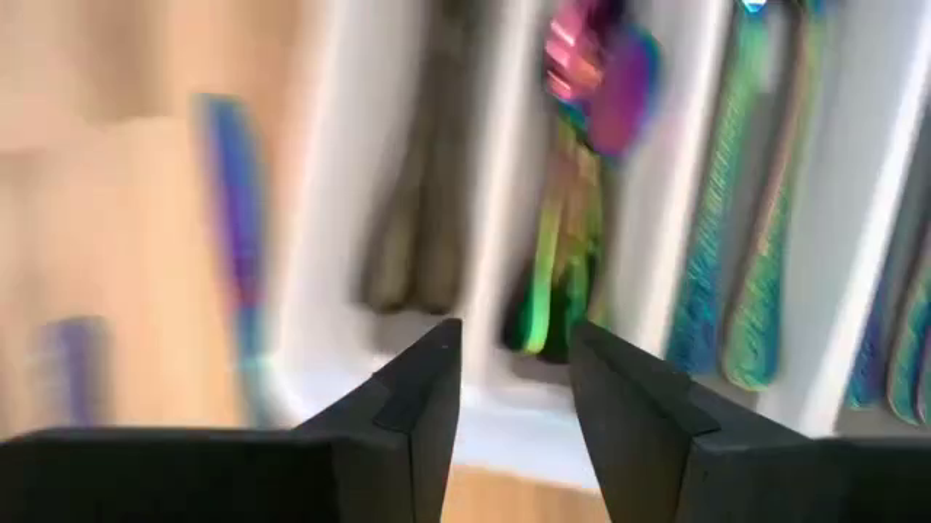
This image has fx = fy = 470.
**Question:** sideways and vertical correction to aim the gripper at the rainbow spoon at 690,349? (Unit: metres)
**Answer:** right 0.068; down 0.029

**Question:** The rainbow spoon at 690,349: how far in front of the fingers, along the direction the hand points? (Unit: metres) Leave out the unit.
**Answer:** 0.050

